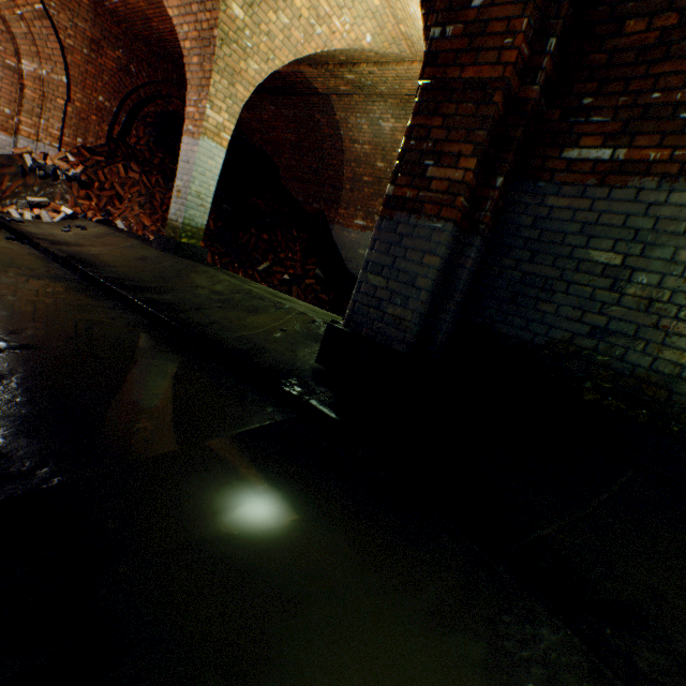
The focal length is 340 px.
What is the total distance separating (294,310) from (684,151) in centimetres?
349

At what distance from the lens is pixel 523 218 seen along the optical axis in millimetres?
2961

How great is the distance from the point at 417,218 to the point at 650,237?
1.64 meters

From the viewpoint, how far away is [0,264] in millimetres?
3689

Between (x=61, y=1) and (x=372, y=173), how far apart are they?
7361 millimetres

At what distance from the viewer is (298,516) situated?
149cm

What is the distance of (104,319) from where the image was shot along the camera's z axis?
3.06 m

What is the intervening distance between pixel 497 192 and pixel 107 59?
1013 centimetres

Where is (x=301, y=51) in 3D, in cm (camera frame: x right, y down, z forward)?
(-66, -463, 546)

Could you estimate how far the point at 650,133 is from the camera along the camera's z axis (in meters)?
2.45

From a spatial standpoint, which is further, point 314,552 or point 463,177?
point 463,177

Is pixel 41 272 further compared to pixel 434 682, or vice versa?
pixel 41 272

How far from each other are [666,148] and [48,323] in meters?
4.65

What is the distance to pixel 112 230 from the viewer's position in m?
6.28

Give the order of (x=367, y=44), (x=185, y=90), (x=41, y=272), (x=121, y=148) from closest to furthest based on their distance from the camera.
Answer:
(x=41, y=272)
(x=367, y=44)
(x=121, y=148)
(x=185, y=90)

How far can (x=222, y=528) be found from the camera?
4.25 feet

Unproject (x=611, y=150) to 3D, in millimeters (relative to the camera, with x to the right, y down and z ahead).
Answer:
(2030, -1455, 2594)

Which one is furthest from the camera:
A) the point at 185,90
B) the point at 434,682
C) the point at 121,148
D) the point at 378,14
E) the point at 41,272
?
the point at 185,90

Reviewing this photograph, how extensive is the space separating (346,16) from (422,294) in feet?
16.7

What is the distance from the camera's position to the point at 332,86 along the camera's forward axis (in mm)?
7387

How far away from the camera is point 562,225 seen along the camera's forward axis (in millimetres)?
2793

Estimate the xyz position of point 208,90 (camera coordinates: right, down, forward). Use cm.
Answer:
(-199, -374, 508)

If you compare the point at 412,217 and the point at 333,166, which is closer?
the point at 412,217
